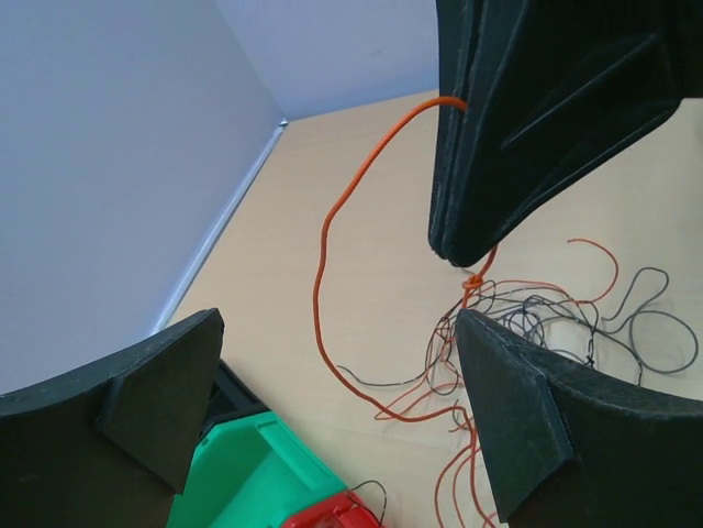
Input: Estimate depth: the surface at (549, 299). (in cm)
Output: Looks like 42.4cm.
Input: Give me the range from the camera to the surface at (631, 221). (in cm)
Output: The depth is 44.1cm.
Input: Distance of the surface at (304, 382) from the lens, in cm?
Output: I'd estimate 48.6cm.
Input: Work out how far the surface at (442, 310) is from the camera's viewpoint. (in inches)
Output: It's about 18.5in away.
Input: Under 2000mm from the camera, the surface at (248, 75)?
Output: Yes
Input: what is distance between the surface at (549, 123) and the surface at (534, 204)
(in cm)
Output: Somewhere around 2.4cm.
